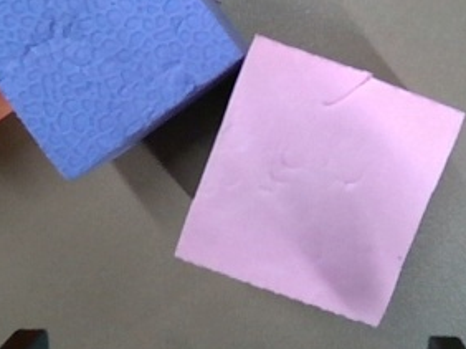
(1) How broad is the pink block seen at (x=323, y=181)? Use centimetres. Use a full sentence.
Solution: The real width of the pink block seen at (x=323, y=181) is roughly 5.9 centimeters.
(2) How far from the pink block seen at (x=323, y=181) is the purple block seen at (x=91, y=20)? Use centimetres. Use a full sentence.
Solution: Measured in 3D, the distance from the purple block seen at (x=91, y=20) to the pink block seen at (x=323, y=181) is 7.4 centimeters.
